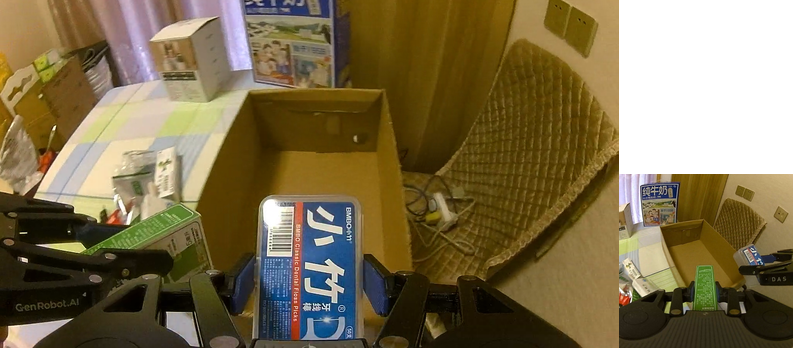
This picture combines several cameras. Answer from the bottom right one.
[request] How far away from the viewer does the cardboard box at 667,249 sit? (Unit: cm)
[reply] 28.8 centimeters
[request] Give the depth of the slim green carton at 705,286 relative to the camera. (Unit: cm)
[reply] 12.3 centimeters
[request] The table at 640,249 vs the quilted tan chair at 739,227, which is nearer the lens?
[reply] the table
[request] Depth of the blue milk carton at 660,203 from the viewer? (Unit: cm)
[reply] 45.8 centimeters
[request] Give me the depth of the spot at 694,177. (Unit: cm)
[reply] 53.3 centimeters
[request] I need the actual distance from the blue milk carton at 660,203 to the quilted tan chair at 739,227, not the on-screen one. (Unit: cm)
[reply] 59.0 centimeters
